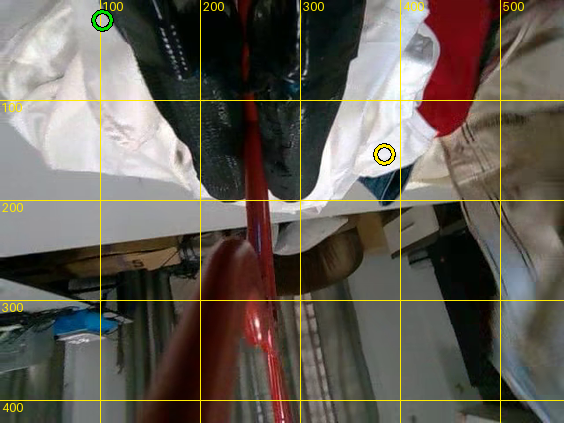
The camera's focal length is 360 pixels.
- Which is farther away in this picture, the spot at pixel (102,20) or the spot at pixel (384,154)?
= spot at pixel (384,154)
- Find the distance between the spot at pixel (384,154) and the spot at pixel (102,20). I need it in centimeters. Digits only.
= 22.9
